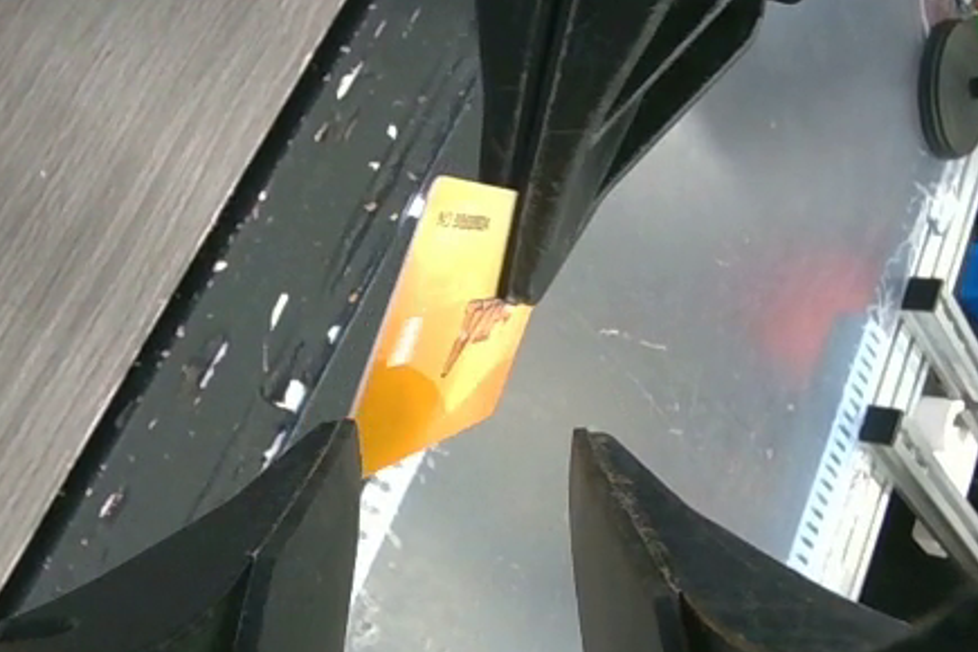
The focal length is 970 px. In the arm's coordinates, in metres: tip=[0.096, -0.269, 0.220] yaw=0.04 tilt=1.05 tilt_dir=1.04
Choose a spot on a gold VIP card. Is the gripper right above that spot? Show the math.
Gold VIP card: at (453, 329)
Where the gripper would land: (3, 344)
Error right in the picture ≈ 0.021 m
Error up in the picture ≈ 0.013 m
Picture right, in the arm's axes = (cos(yaw), sin(yaw)) = (cos(0.04), sin(0.04)) = (0.999, 0.040)
Picture up, in the arm's axes = (-sin(yaw), cos(yaw)) = (-0.040, 0.999)
Move = error right · picture right + error up · picture up = 0.021 · (0.999, 0.040) + 0.013 · (-0.040, 0.999) = (0.020, 0.014) m
Target = tip + move = (0.096, -0.269) + (0.020, 0.014) = (0.116, -0.255) m
Length of the move = √(0.020² + 0.014²) = 0.024 m
Lined up (within 0.02 m)? 0.024 ≥ 0.02, so no
